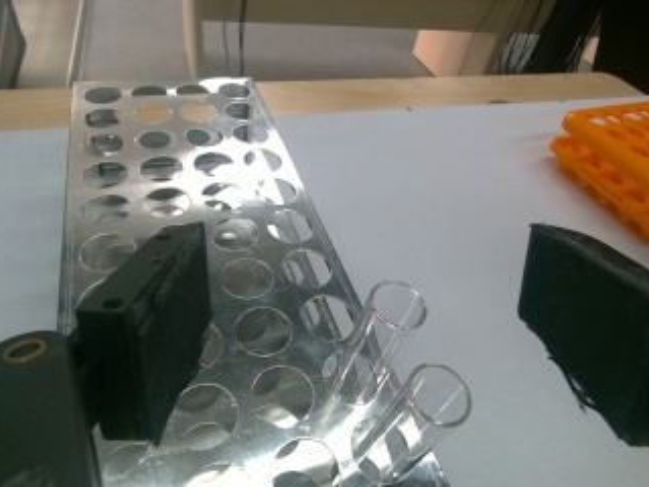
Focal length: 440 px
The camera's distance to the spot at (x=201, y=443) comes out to 4.7 inches.
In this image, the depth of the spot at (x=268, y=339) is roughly 5.8 inches.
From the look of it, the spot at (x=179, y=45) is 78.7 inches from the camera.
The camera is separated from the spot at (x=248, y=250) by 6.8 inches.
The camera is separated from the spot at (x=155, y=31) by 82.0 inches.
